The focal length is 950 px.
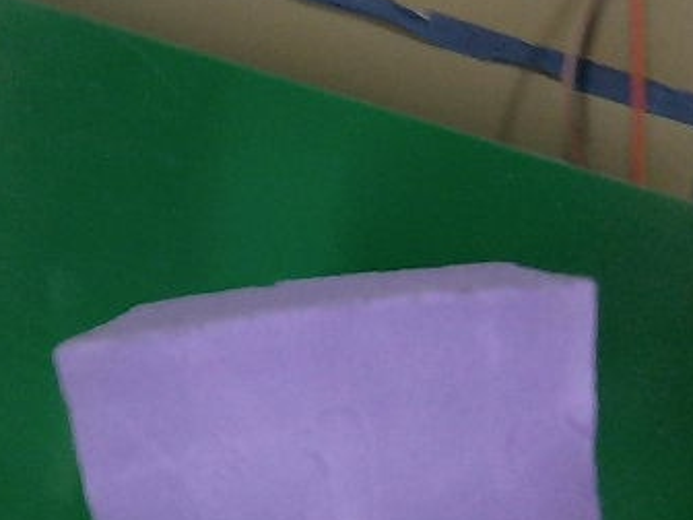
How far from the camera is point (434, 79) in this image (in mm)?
302

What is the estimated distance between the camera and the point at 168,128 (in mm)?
229

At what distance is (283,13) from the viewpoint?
293 millimetres

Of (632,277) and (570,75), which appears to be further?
(570,75)

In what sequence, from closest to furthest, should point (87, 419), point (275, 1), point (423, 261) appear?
point (87, 419) → point (423, 261) → point (275, 1)

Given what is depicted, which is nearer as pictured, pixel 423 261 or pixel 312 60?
pixel 423 261

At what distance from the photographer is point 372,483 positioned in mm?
116

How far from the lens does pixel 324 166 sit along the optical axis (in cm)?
23.4

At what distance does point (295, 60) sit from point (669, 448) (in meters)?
0.154

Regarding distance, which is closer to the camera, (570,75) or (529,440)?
(529,440)

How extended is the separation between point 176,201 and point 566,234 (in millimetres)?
97

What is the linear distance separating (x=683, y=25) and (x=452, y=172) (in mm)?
121

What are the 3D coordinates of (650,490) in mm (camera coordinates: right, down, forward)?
(78, 59, 249)

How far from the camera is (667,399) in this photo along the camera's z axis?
248 mm

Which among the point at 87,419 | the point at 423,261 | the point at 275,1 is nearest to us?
the point at 87,419

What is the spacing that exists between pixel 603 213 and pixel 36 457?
152 millimetres

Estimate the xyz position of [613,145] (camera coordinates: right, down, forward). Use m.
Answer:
(0.085, -0.036, 0.312)

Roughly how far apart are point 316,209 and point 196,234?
30 mm

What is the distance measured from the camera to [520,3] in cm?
30.5

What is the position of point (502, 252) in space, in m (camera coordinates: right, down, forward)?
(0.038, -0.002, 0.240)

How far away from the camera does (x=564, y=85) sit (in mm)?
309

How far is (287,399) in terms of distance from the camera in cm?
11.5
